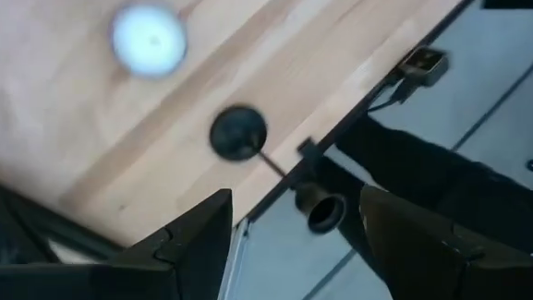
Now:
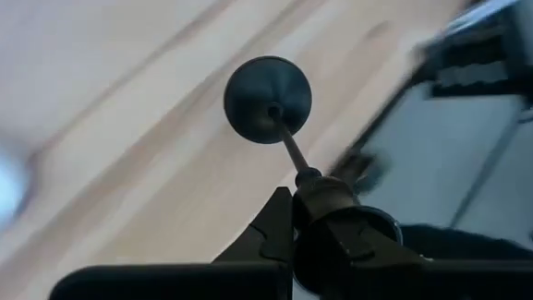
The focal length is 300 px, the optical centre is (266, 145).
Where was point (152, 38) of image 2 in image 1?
out of view
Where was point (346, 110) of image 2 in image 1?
[426, 5]
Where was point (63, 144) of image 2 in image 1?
[201, 8]
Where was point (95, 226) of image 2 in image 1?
[220, 85]
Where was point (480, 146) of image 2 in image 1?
[510, 68]
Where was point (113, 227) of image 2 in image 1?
[232, 88]
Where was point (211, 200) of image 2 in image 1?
[304, 75]
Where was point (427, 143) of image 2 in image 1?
[457, 60]
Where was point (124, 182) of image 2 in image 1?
[243, 49]
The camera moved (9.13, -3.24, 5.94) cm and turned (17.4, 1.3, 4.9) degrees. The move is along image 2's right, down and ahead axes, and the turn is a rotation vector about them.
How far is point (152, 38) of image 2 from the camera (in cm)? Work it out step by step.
Match in image 1: out of view, so can't triangulate
Estimated depth ≈ 26.7 cm
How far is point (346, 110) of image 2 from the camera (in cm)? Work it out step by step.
Match in image 1: (426, 5)
Lens distortion: small
With the camera's turn undone = (426, 5) rotated by (-17.4, -1.3, -4.9) degrees = (396, 95)
Shift in x = 396 - 346 = 50 px
Pixels from centre = 396 - 266 = 130 px
Depth = (focal length * move right - pixels from centre * move ahead) / shift = (300 * 9.13 - 130 * 5.94) / 50 = (2739 - 772.2) / 50 = 1966.8 / 50 = 39.3 cm
